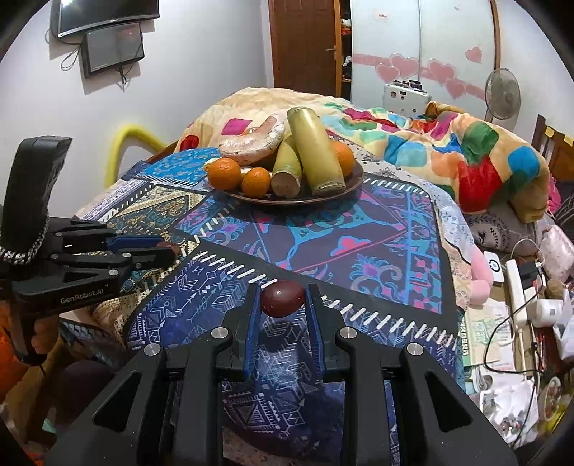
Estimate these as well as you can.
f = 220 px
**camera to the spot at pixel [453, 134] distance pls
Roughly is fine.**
The spot at pixel [453, 134] sits about 508 mm away.

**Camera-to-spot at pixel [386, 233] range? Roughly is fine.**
201 mm.

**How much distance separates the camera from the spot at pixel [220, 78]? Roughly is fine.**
Somewhere near 1600 mm.

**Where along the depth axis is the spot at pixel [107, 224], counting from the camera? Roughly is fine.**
That's 245 mm.

